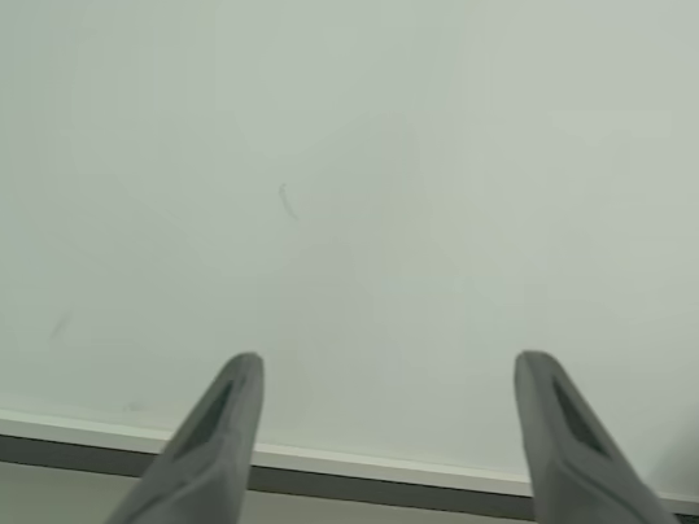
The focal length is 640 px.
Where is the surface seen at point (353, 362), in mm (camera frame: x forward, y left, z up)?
(690, -5, -112)

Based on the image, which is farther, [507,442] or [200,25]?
[507,442]

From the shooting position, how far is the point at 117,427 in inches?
27.43

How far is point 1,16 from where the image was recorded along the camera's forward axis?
0.56m

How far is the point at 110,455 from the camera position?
70.3 centimetres

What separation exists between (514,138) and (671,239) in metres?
0.21

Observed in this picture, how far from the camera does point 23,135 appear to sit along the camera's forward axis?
594 mm

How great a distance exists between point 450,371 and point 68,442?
43.3cm

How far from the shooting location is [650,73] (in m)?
0.61

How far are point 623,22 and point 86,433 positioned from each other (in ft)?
2.24

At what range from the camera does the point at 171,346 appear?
66.9 centimetres

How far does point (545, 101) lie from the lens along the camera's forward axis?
0.61 metres

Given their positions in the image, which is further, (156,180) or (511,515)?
(511,515)

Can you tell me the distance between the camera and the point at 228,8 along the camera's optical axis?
571 mm

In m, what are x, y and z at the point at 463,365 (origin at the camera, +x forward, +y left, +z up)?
(0.700, -0.129, -0.117)

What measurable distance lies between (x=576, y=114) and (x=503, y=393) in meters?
0.31

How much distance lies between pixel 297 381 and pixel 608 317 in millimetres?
355

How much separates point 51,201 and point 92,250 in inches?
2.24

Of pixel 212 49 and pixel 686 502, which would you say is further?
pixel 686 502

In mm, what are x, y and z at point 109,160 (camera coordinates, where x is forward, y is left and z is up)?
(606, 219, 91)

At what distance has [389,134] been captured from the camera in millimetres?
614
